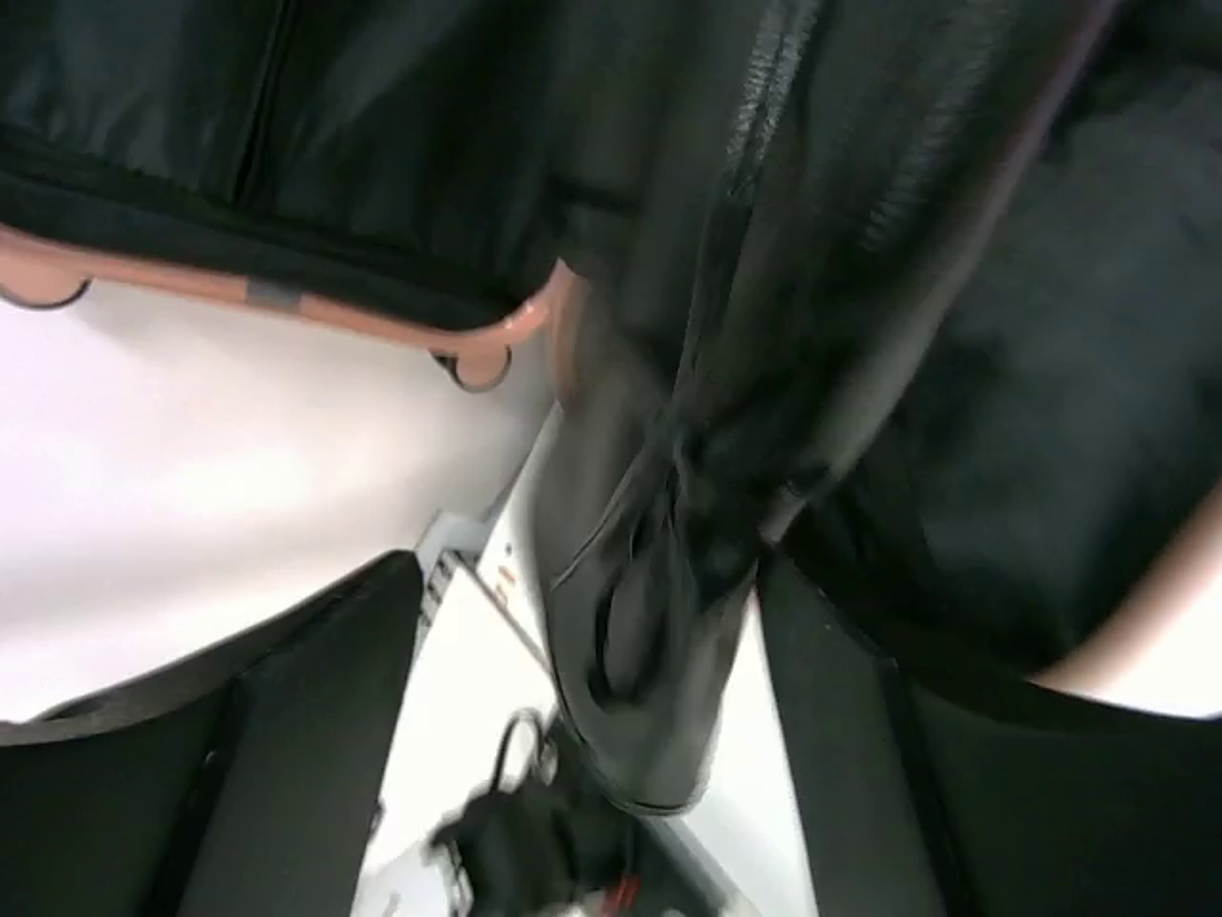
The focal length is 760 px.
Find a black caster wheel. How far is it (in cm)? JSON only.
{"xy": [478, 373], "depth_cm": 60.8}
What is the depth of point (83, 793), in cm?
5.6
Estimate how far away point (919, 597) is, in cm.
41.4
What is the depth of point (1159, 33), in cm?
35.2
